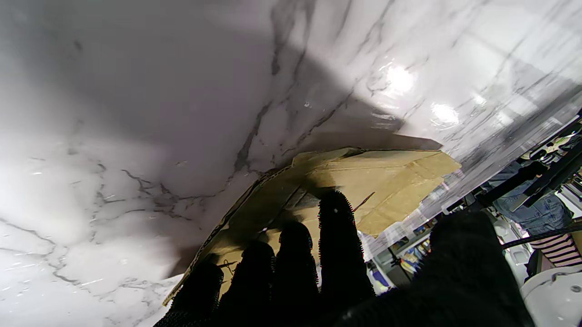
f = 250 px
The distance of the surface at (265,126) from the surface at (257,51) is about 29 mm.
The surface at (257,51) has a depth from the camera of 65 mm.
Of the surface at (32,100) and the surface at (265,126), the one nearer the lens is the surface at (32,100).
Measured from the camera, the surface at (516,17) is 112 mm away.
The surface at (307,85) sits 83 mm from the camera.
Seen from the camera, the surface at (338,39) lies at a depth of 74 mm.
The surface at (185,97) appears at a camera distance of 65 mm.
